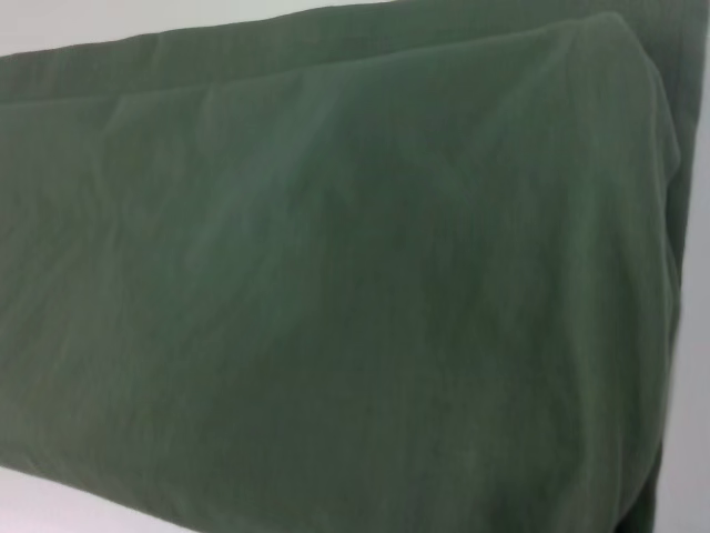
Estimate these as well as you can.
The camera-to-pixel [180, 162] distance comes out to 32.4 centimetres.
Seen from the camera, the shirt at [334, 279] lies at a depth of 26.0 centimetres.
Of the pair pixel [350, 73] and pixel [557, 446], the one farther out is pixel [350, 73].
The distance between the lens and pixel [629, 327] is 21.1 centimetres.
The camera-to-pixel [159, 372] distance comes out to 27.6 centimetres.
